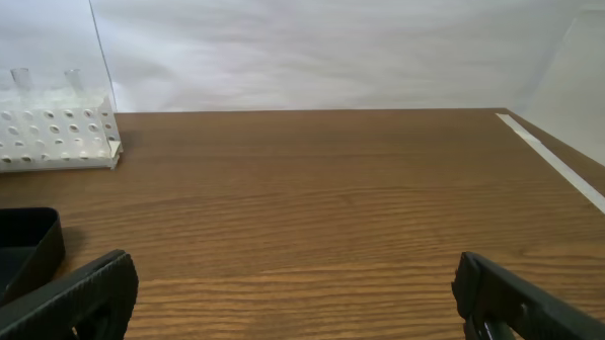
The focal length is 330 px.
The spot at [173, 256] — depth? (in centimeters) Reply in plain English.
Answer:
Seen from the camera, the spot at [173, 256] lies at a depth of 32.0 centimeters.
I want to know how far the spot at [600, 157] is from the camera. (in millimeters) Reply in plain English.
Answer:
From the lens, the spot at [600, 157] is about 605 millimeters away.
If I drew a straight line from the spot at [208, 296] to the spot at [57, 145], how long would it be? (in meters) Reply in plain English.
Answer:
The actual distance between the spot at [208, 296] and the spot at [57, 145] is close to 0.292 meters.
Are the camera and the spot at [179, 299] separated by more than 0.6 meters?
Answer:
no
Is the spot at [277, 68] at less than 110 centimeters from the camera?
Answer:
yes
